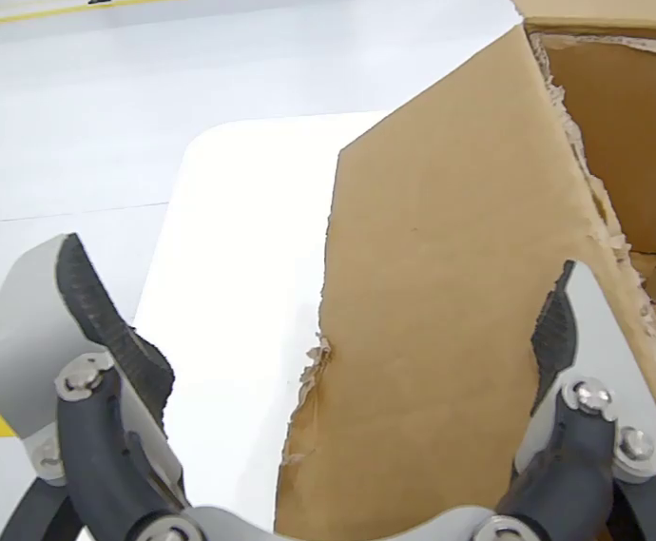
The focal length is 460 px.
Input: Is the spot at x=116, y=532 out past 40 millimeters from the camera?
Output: Yes.
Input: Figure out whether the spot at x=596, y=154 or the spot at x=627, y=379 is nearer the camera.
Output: The spot at x=627, y=379.
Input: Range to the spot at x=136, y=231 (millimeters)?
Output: 1386 millimeters.
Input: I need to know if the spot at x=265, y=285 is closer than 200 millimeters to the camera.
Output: No.
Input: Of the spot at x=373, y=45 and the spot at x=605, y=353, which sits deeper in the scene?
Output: The spot at x=373, y=45.
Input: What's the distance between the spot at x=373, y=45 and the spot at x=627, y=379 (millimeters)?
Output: 2158 millimeters.
